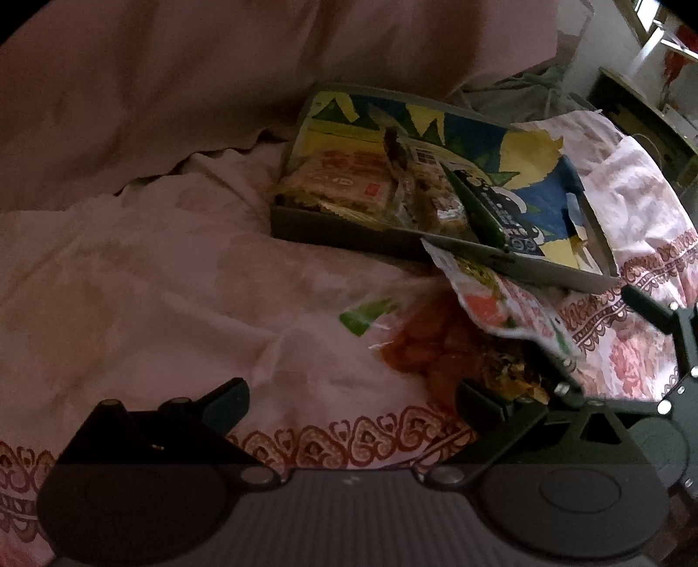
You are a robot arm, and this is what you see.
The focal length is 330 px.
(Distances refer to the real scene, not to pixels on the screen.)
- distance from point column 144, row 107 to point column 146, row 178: 0.103 m.
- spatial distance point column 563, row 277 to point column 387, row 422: 0.219 m.
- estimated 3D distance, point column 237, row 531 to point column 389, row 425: 0.143 m.
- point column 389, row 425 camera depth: 0.175 m.
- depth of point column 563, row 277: 0.260 m.
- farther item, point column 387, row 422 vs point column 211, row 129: Point column 211, row 129.
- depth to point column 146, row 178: 0.238 m.
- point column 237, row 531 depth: 0.041 m.
